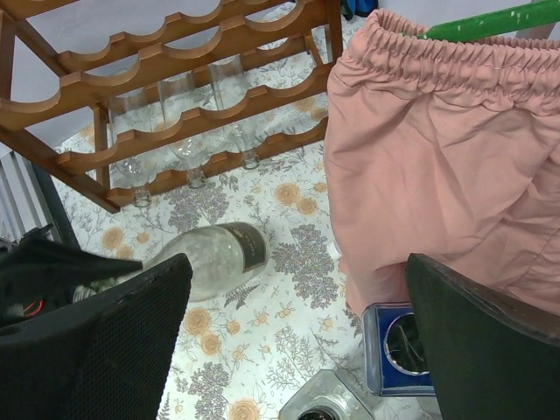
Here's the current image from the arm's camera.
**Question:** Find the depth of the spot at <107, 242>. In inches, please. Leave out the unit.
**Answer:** 25.6

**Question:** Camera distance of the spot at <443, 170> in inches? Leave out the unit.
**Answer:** 9.9

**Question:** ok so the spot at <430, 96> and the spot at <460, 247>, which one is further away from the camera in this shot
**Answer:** spot at <460, 247>

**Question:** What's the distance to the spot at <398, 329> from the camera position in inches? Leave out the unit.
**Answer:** 9.2

